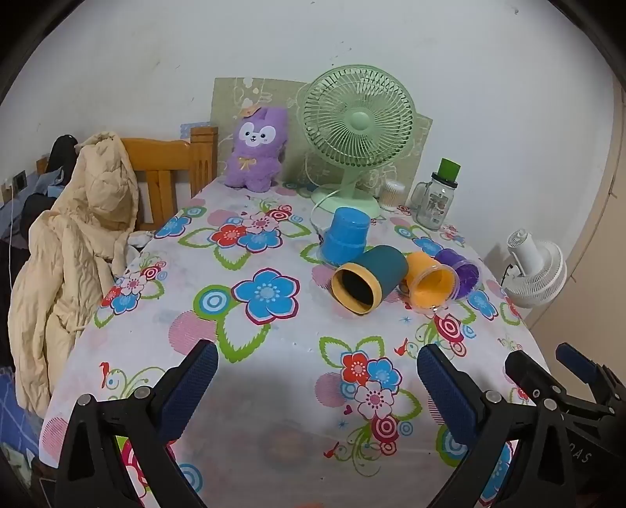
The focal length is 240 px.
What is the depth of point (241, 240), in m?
0.377
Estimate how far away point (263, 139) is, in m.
0.489
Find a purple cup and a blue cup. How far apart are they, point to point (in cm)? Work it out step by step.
Purple cup: at (468, 272), depth ≈ 35.1 cm
Blue cup: at (346, 235), depth ≈ 33.1 cm
Difference across the image ≈ 22.3 cm
Depth difference = 35.1 - 33.1 = 2.0 cm
Distance = √(difference across the image² + depth difference²) = √(22.3² + 2.0²) = 22.4 cm
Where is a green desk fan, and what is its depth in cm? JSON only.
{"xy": [357, 113], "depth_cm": 34.6}
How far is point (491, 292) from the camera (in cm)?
40.4
